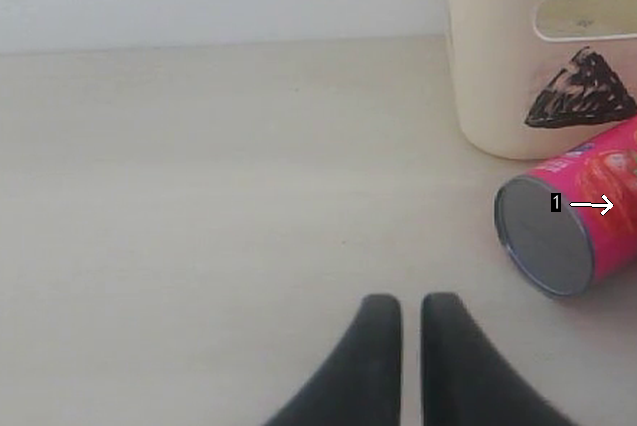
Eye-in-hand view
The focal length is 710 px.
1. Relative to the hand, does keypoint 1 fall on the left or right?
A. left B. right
B. right
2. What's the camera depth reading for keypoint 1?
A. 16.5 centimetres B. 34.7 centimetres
B. 34.7 centimetres
